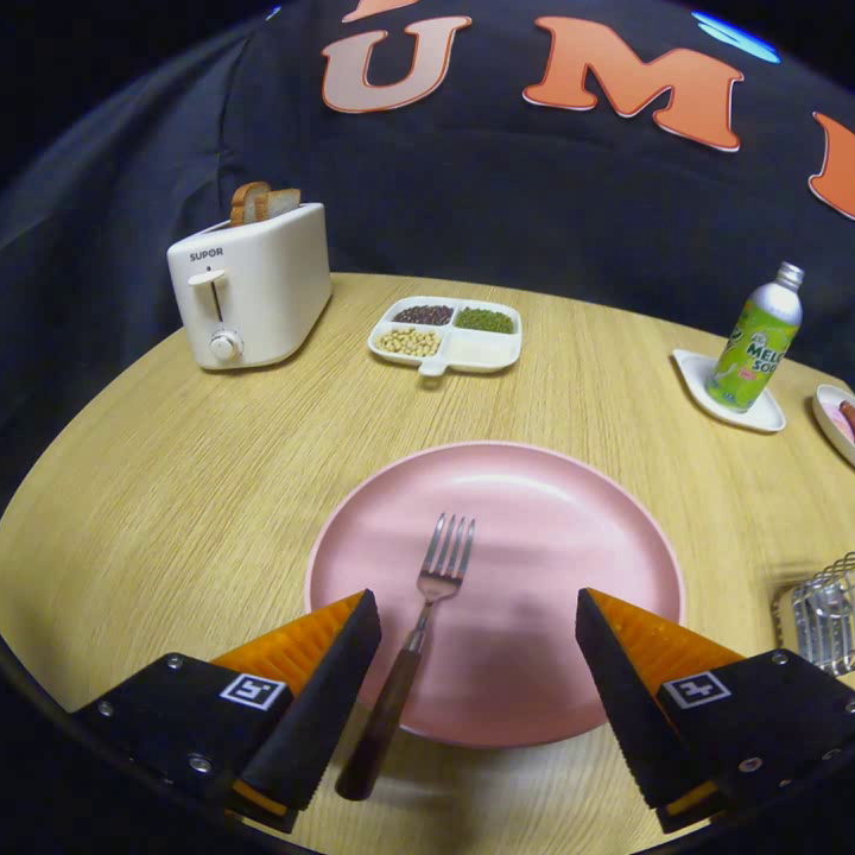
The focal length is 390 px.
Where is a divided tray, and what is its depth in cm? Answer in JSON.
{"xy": [489, 349], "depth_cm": 37.6}
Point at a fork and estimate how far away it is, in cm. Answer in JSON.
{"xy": [412, 641], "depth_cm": 15.7}
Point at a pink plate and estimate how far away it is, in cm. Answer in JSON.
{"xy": [543, 534], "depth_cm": 23.0}
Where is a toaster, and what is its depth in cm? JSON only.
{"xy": [253, 290], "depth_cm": 25.4}
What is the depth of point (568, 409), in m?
0.336
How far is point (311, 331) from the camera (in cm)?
39.3
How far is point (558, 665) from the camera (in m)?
0.168
